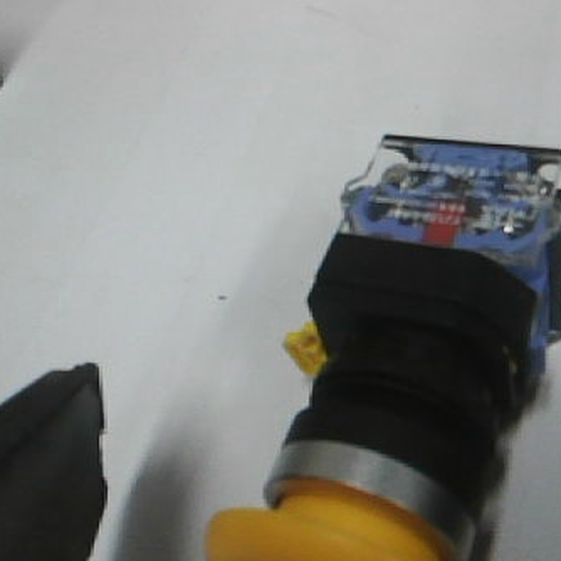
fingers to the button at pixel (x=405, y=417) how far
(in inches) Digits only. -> 0.6
